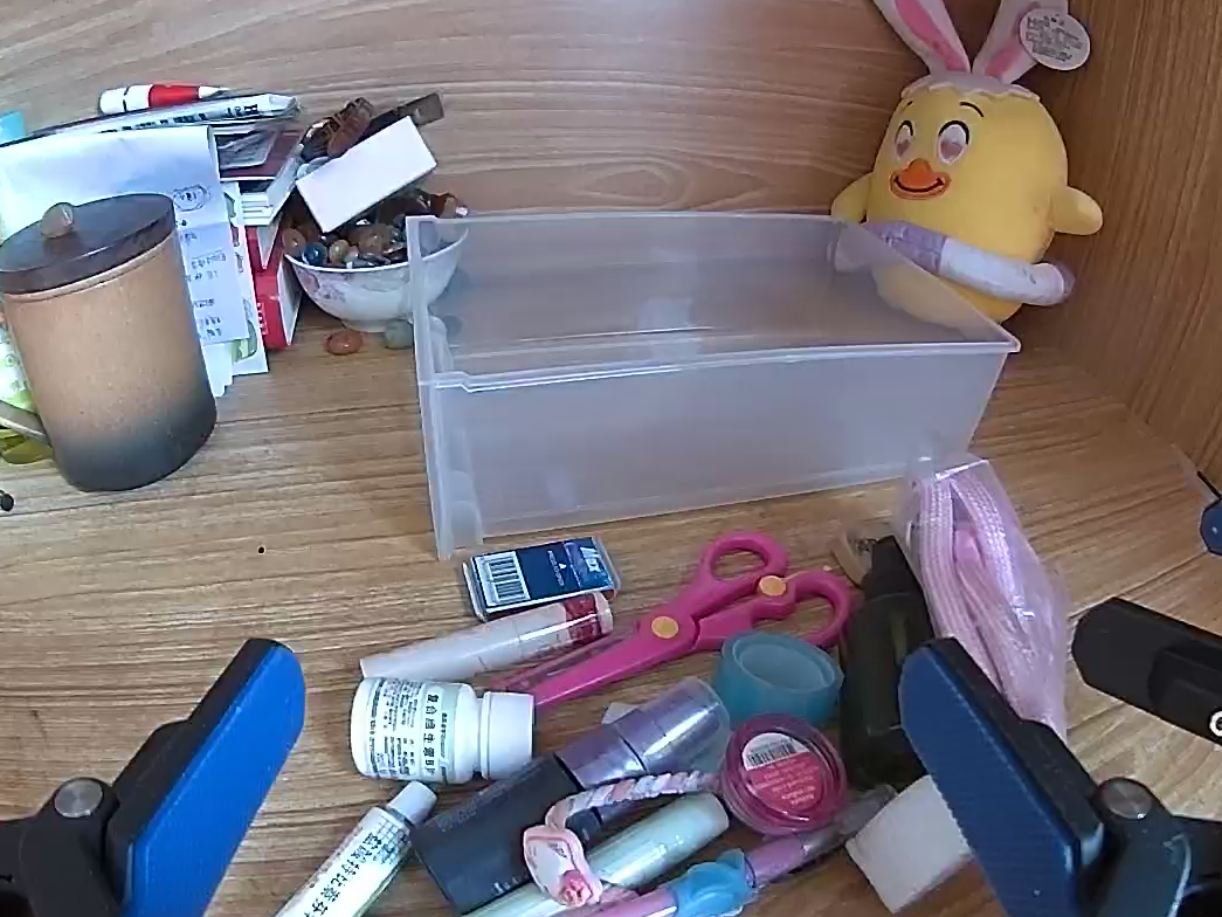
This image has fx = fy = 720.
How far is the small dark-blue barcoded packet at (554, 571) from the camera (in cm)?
25.8
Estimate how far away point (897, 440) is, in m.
0.30
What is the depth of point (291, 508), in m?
0.28
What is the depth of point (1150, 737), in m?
0.20
